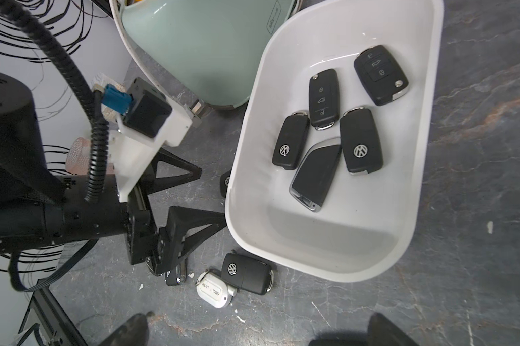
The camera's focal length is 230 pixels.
To reach the white oval tag, which vertical direction in the picture must the mint-green toaster travel? Answer: Down.
How should the gripper move sideways to line up with the mint-green toaster: to the left or to the right? Answer: Left.
what side of the gripper is the white oval tag on, horizontally speaking, in this image? Answer: Left.
